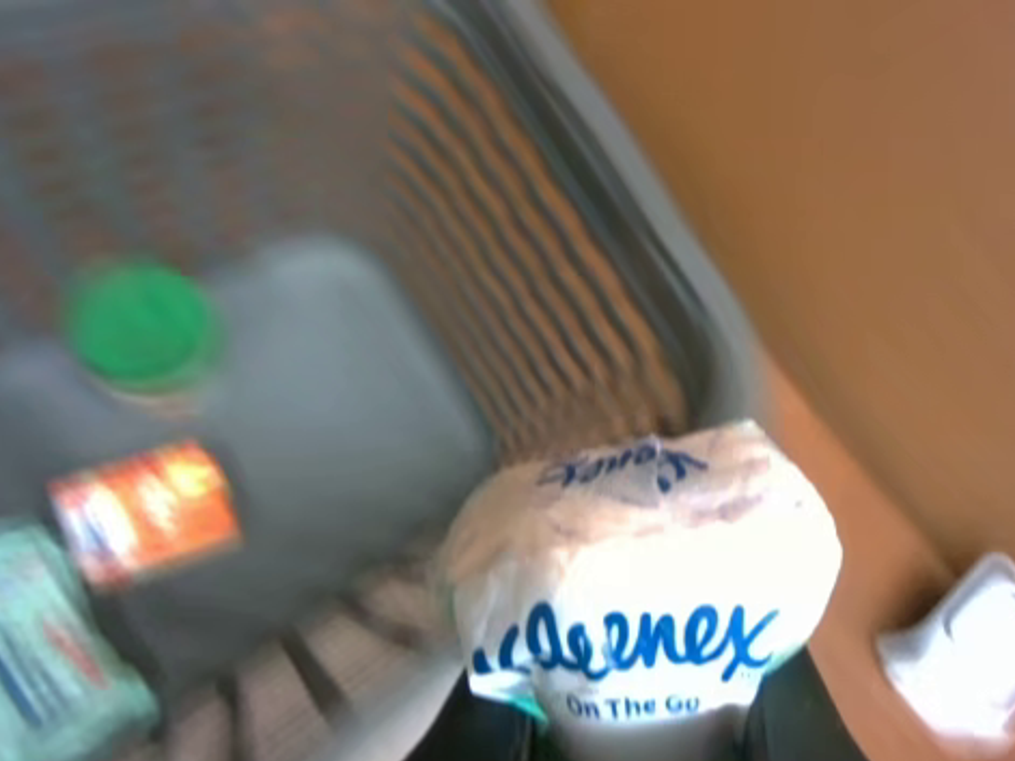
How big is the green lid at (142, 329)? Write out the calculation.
Actual size ≈ 7.0 cm
Edge pixels: (142, 264), (142, 391)
Size in the image = 391 - 264 = 127 px
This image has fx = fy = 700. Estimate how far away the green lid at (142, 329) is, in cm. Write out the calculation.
Depth = focal length * actual size / size in the image = 700 * 7.0 / 127 = 38.6 cm
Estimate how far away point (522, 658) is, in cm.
6.8
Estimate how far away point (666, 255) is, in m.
0.310
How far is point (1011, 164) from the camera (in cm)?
46.0
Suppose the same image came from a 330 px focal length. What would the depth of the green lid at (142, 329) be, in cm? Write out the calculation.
Depth = focal length * actual size / size in the image = 330 * 7.0 / 127 = 18.2 cm
